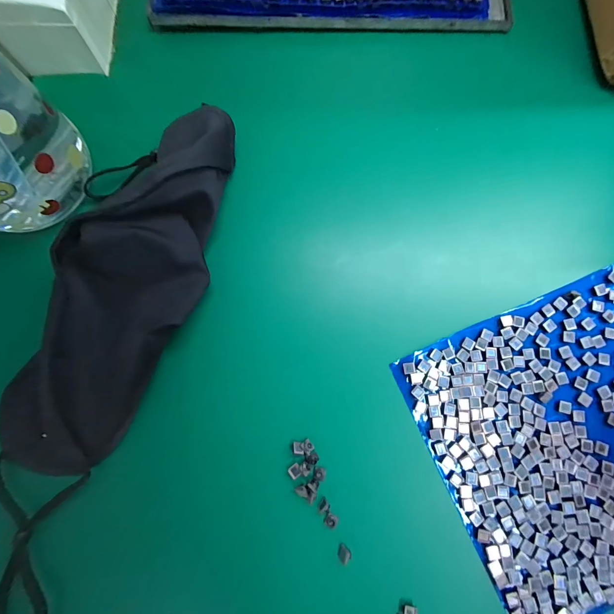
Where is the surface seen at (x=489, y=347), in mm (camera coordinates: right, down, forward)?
(103, 24, 170)

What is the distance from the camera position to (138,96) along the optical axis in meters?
0.223

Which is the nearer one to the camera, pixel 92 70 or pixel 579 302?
pixel 579 302

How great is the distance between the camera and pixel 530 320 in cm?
17.3

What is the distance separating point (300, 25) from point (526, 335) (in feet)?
0.819

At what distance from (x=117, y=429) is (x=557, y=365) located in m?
0.239

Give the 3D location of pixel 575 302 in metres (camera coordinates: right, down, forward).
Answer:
(0.155, -0.002, 0.174)

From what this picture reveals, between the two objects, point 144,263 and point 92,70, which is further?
point 92,70

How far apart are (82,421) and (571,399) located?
0.255 meters

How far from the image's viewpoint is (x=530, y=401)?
163 mm

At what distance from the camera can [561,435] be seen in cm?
15.9

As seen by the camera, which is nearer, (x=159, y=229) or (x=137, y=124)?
(x=159, y=229)

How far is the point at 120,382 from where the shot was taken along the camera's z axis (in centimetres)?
15.7

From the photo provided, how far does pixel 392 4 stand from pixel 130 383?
0.959ft

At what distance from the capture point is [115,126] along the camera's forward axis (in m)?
0.211

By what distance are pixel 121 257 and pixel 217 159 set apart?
76 millimetres

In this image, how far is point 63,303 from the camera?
6.02 inches

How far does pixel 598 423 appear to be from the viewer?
0.531 feet

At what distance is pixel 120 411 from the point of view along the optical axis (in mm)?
158

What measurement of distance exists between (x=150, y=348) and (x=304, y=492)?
0.109m

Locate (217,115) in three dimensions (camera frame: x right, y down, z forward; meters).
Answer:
(-0.052, -0.112, 0.184)
